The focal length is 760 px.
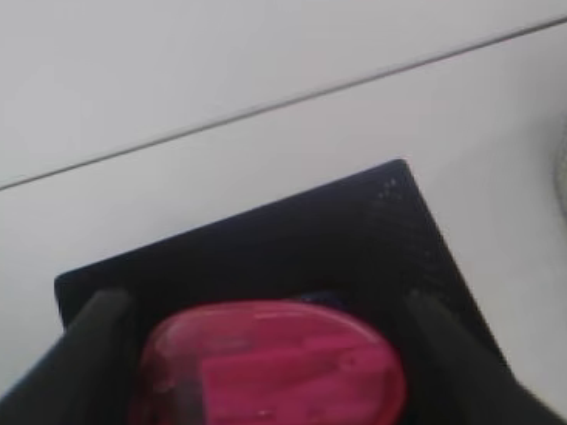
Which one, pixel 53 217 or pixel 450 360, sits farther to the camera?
pixel 53 217

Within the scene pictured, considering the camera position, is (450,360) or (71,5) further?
(71,5)

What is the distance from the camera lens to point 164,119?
10.50 inches

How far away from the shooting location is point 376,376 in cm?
10.0

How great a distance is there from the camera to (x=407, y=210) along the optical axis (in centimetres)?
14.9

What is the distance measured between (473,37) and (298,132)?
8.2 cm

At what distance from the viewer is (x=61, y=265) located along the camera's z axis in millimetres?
244

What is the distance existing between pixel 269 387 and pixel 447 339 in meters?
0.025

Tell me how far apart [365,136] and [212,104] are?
0.056m

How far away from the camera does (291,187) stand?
26.2 cm

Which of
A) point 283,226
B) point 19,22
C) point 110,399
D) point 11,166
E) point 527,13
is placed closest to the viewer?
point 110,399

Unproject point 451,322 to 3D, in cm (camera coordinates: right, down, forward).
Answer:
(2.3, 1.5, 10.9)

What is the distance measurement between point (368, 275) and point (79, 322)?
2.27 inches

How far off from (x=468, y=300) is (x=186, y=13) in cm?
18.3

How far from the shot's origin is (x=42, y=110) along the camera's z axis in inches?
10.36

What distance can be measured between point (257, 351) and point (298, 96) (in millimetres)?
184

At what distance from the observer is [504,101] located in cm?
28.4

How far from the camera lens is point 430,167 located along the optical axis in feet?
0.888

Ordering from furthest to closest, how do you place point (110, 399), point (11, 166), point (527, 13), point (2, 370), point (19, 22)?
point (527, 13) → point (19, 22) → point (11, 166) → point (2, 370) → point (110, 399)

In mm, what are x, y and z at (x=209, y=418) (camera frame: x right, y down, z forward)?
(-9, 25, 95)

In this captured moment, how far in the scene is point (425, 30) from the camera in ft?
0.959

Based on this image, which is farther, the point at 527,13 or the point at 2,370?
the point at 527,13

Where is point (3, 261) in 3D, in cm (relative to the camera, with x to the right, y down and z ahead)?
(-8.9, 1.6, 24.2)
